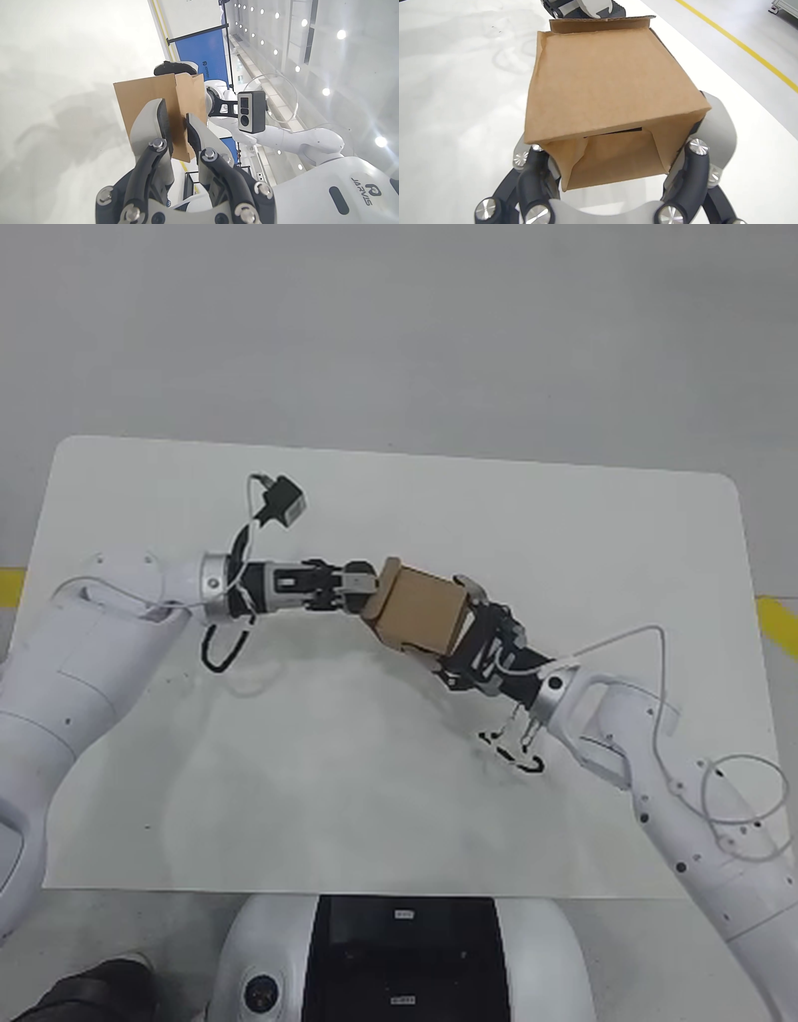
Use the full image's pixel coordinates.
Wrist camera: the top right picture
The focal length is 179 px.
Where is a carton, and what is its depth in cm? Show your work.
Position in the image: (606, 84)
Edge pixels: (526, 106), (707, 100)
Apparent span = sqrt((707 - 526)^2 + (106 - 100)^2) = 181 px
Real span ≈ 9.6 cm
Distance = focal length * real span / apparent span = 179 * 9.6 / 181 = 9.5 cm
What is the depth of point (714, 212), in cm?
8.0
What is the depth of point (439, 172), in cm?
19.5
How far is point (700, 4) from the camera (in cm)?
197.0
